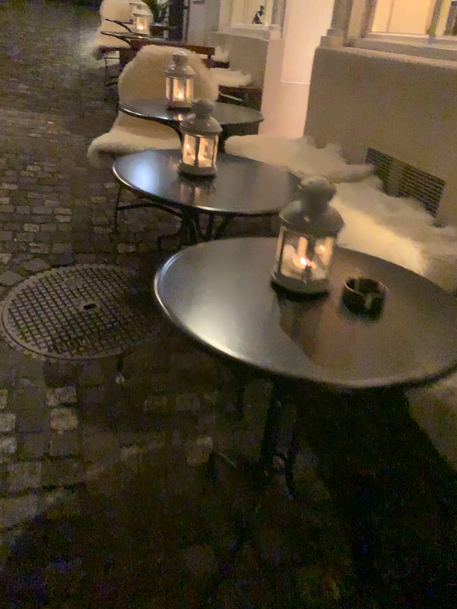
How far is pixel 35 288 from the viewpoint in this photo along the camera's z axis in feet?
7.39

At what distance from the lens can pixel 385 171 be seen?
2012 millimetres

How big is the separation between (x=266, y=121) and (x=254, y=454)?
257 centimetres

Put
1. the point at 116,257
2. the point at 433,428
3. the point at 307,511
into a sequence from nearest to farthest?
the point at 433,428, the point at 307,511, the point at 116,257

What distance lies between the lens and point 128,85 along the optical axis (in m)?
2.64

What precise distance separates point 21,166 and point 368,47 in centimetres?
227

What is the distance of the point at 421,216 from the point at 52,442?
4.68 ft

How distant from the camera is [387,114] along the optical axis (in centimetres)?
197

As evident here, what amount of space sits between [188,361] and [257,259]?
95cm

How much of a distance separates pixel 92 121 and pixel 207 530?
4.02 metres

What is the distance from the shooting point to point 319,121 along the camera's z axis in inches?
102

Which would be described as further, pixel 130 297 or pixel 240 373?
pixel 130 297

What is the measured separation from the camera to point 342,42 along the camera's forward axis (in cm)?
242

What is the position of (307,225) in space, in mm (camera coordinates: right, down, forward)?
(139, -126, 888)

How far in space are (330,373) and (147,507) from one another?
89 centimetres

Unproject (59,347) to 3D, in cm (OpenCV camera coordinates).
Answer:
(-64, 19, 193)

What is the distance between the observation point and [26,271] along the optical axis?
236 centimetres

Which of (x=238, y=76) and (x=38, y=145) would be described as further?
(x=38, y=145)

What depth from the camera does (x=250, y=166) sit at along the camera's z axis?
1.65 meters

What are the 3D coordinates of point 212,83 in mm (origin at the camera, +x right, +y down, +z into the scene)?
(-83, -1129, 2660)

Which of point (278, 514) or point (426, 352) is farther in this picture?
point (278, 514)

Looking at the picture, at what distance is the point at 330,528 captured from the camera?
1358mm

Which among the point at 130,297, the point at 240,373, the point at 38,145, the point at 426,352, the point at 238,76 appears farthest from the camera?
the point at 38,145
